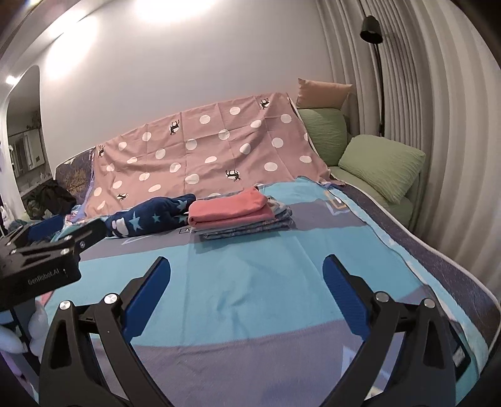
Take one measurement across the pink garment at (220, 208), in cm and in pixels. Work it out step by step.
True size ~ 18.1 cm
Edges: (188, 216), (266, 197)
Apparent size = sqrt((266 - 188)**2 + (216 - 197)**2) = 80 px
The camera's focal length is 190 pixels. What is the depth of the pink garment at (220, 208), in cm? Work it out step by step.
Depth = focal length * true size / apparent size = 190 * 18.1 / 80 = 43.0 cm
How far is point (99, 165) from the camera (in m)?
1.025
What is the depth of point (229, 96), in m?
1.162
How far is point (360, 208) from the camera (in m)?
0.570
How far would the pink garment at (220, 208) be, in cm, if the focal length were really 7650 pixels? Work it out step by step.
Depth = focal length * true size / apparent size = 7650 * 18.1 / 80 = 1730.8 cm
